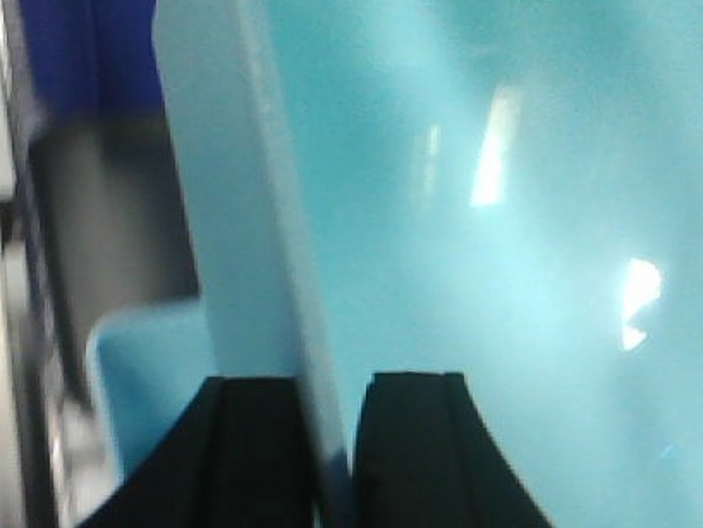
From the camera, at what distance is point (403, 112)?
22.6cm

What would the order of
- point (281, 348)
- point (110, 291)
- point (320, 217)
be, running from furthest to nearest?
1. point (110, 291)
2. point (320, 217)
3. point (281, 348)

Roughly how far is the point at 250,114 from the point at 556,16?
0.485 ft

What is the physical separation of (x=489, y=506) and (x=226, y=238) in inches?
3.16

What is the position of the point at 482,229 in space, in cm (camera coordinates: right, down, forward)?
(3.5, -0.9, 22.7)

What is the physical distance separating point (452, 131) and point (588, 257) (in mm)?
51

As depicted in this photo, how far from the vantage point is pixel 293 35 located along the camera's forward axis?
22.3 centimetres

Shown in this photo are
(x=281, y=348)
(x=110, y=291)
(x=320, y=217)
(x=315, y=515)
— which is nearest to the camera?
(x=315, y=515)

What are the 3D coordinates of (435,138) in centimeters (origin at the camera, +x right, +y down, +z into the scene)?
(2.3, -3.4, 22.7)

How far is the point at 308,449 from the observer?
0.100m

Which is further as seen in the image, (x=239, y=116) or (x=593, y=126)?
(x=593, y=126)

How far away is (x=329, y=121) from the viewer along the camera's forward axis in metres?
0.222

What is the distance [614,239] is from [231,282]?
129 millimetres

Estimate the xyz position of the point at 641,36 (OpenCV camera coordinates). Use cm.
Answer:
(8.6, -6.8, 25.2)

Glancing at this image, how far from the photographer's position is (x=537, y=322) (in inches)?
8.95

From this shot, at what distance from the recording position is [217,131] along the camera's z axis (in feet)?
0.490

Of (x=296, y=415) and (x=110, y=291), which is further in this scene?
(x=110, y=291)

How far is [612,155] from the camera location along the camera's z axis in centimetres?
24.2

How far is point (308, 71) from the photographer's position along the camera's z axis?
0.223 m

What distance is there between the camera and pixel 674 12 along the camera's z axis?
0.258m

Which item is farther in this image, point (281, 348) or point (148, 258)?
point (148, 258)

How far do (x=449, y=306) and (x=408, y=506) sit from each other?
5.41 inches
